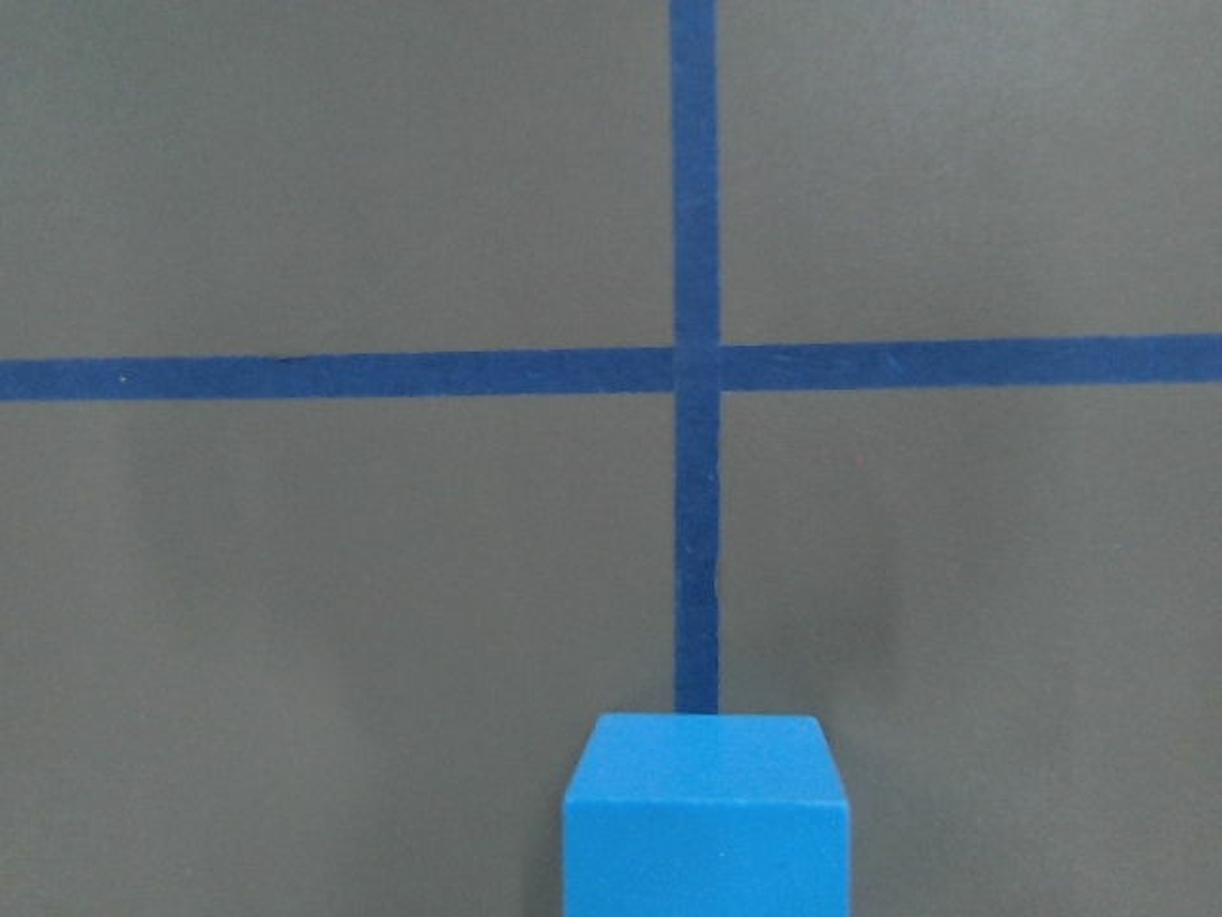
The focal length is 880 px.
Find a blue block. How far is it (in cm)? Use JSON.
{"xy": [697, 816], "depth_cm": 15.1}
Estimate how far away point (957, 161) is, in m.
0.210
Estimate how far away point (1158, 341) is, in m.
0.205
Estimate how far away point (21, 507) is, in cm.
24.7
